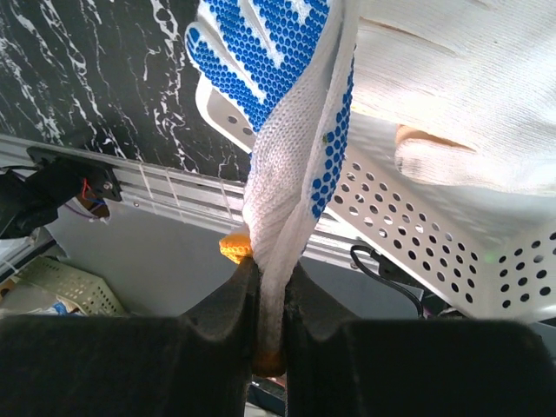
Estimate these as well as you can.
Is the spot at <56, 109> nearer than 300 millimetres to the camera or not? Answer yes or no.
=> no
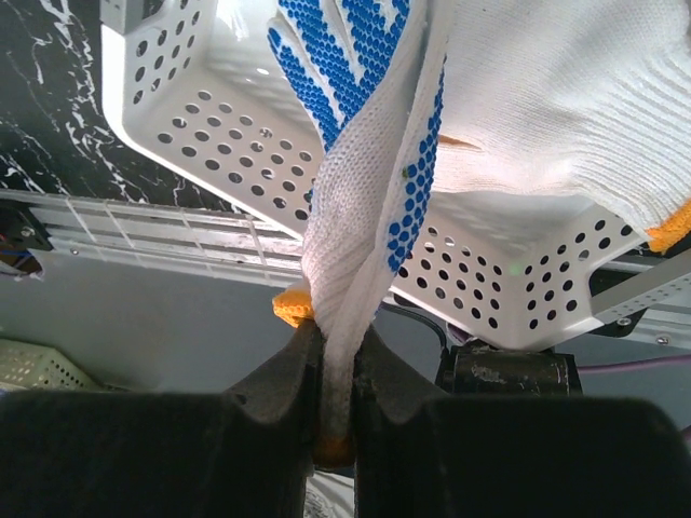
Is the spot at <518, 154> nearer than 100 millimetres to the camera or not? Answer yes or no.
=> no
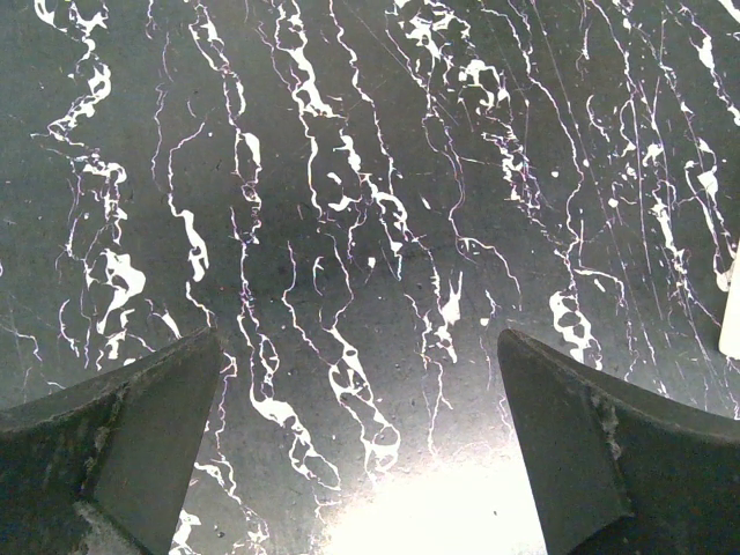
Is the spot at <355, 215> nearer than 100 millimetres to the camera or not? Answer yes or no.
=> no
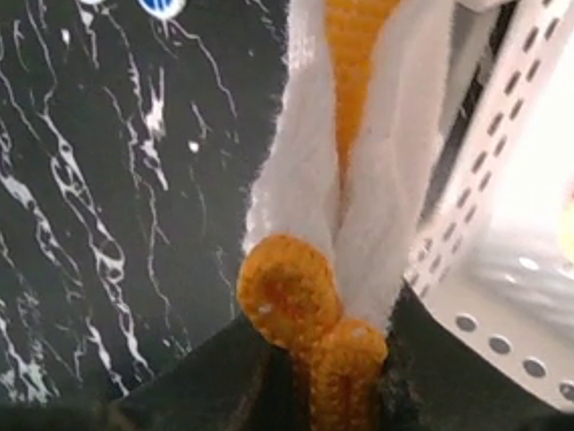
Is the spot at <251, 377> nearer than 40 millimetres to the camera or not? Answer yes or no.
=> no
